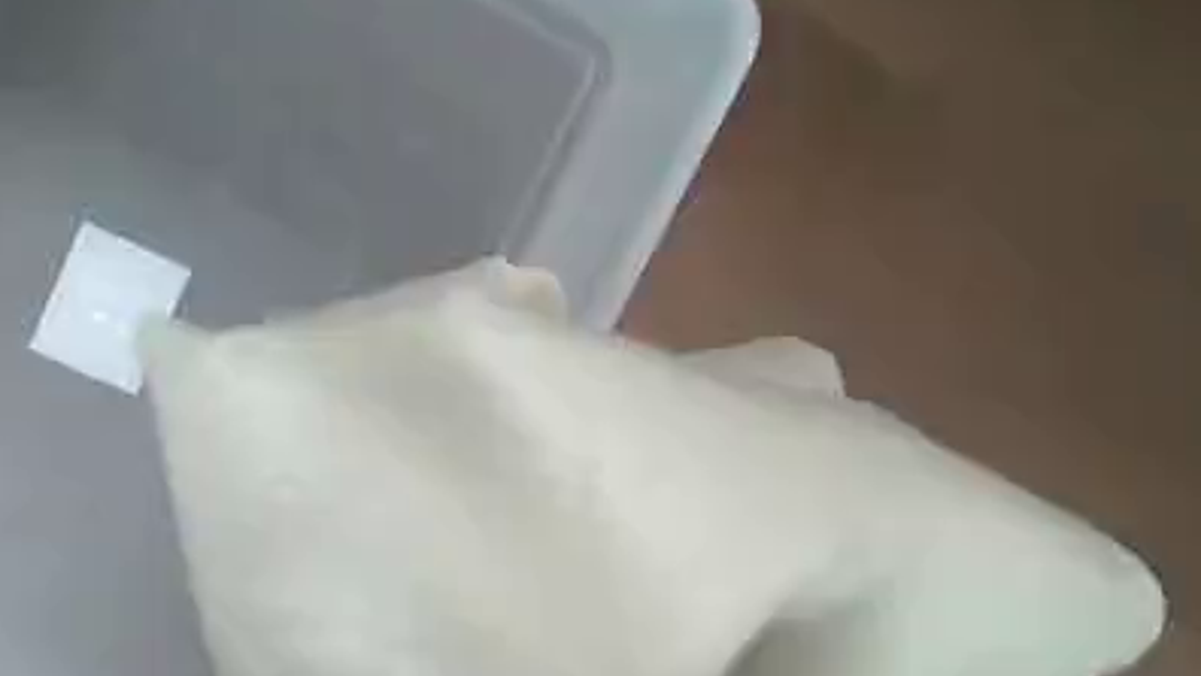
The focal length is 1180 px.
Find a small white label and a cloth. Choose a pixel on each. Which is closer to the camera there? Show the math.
Small white label: at (113, 286), depth ≈ 37.4 cm
Cloth: at (523, 559), depth ≈ 14.3 cm
Compare the depths: 14.3 < 37.4
Answer: cloth
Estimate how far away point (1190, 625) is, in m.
0.466
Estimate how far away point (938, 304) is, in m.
0.415
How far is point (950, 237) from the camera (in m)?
0.409
